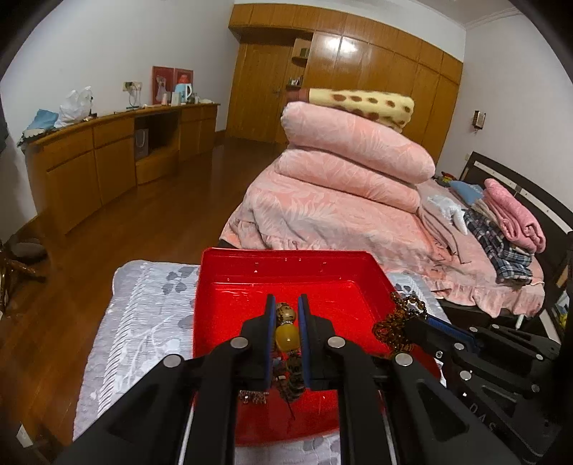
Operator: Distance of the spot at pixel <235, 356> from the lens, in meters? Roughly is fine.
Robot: 0.07
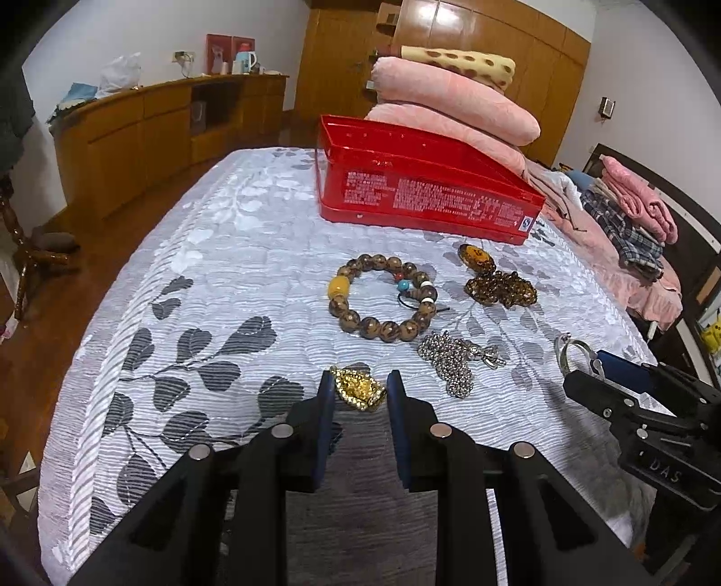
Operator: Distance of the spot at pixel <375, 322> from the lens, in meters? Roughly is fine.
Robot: 0.15
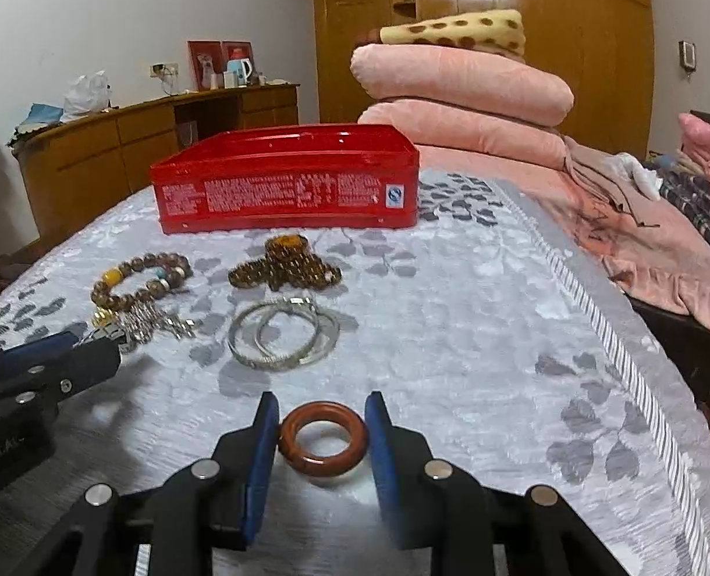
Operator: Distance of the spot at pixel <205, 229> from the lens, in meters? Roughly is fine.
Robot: 0.31
